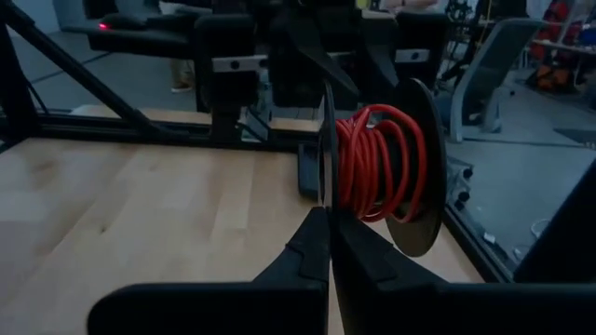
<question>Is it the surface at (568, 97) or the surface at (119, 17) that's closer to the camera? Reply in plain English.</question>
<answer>The surface at (119, 17) is in front.</answer>
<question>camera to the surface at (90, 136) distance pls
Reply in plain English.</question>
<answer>Somewhere near 56.6 cm.</answer>
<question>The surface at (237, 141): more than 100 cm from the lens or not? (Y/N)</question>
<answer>N</answer>
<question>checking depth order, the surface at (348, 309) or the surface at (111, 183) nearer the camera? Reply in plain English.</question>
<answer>That's the surface at (348, 309).</answer>
